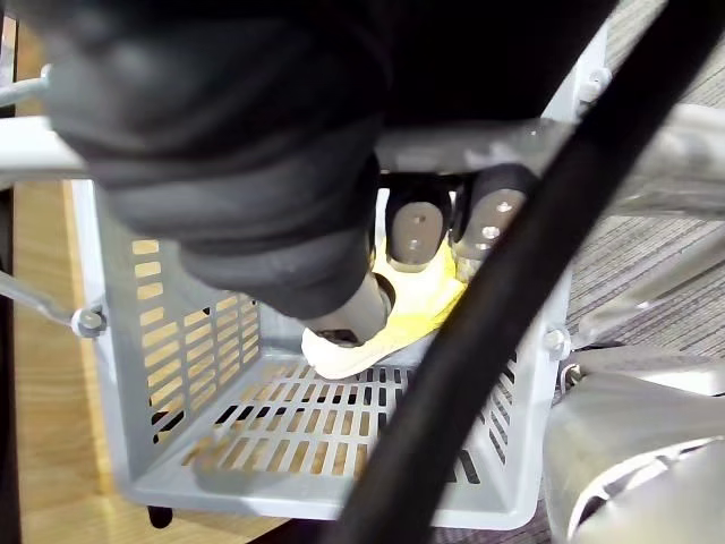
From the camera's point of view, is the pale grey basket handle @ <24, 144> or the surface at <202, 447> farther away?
The surface at <202, 447>, I'd say.

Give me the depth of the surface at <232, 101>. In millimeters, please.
I'd say 45 mm.

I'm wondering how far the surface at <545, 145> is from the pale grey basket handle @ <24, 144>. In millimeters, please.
Somewhere around 131 mm.

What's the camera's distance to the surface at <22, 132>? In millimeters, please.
About 87 mm from the camera.

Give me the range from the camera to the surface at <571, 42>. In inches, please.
2.4 in.

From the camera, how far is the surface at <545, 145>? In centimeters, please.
I'd estimate 8.1 cm.

